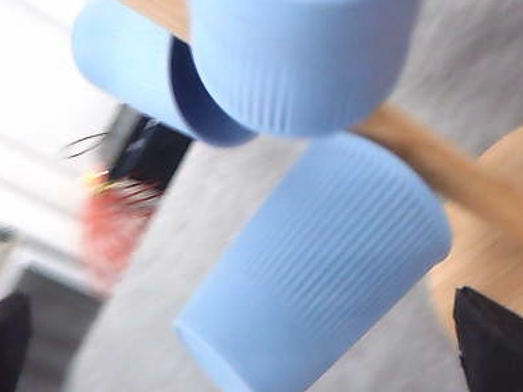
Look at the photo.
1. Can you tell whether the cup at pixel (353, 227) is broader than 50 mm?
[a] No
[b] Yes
[b]
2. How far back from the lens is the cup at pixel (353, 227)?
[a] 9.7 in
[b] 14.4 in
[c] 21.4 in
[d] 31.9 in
[a]
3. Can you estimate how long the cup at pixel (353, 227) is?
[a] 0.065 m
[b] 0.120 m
[b]
